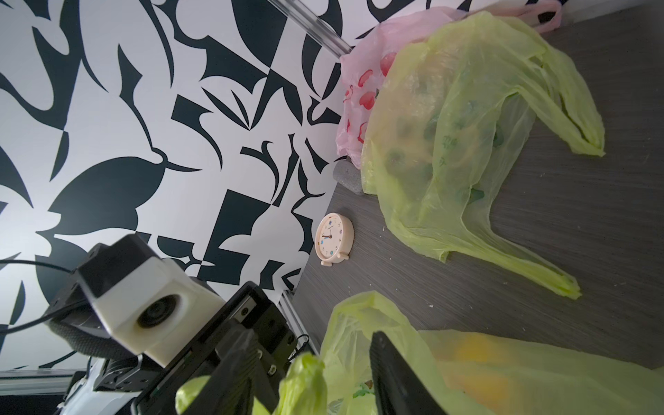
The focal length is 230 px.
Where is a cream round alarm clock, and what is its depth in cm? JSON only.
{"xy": [332, 237], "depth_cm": 61.6}
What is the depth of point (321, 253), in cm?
63.7
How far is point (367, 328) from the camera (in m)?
0.202
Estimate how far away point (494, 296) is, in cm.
32.6
